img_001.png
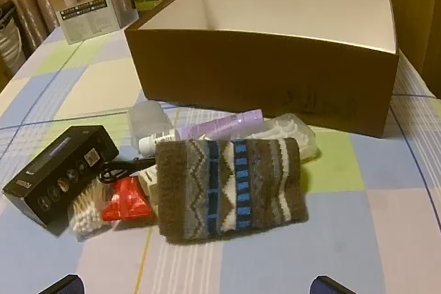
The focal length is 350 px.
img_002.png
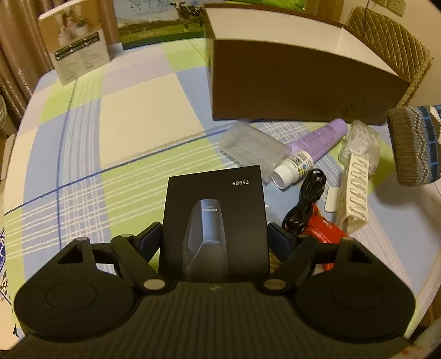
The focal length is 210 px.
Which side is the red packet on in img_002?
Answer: right
